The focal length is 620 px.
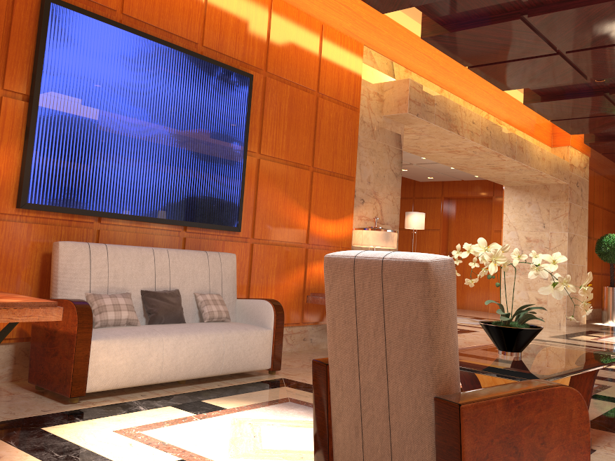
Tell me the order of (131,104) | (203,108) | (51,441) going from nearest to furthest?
(51,441), (131,104), (203,108)

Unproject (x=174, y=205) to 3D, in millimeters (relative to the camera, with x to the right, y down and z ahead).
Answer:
(-1067, -202, 5013)

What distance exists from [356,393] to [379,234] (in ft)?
13.4

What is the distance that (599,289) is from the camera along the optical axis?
14834mm

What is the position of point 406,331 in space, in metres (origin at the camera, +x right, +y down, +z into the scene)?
(0.29, 0.29, 1.82)

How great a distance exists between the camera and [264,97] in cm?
586

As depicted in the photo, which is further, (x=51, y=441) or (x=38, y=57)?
(x=38, y=57)

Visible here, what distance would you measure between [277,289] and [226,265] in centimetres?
103

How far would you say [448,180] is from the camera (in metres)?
14.0

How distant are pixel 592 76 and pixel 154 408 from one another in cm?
613

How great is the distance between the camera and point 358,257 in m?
2.02

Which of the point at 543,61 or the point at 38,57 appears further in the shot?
the point at 543,61

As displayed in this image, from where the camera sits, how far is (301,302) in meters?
6.34

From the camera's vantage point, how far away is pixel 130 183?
4.68 metres

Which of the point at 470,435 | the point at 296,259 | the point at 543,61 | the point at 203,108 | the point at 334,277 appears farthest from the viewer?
the point at 543,61

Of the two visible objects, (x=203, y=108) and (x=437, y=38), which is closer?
(x=203, y=108)

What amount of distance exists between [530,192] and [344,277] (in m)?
11.3

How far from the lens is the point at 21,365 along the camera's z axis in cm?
421

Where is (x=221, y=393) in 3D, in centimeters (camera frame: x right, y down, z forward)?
(-57, 108, 423)

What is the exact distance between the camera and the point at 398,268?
184cm

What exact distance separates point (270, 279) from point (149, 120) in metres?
1.98

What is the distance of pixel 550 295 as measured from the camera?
12099mm

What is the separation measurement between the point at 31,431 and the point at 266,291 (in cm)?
301
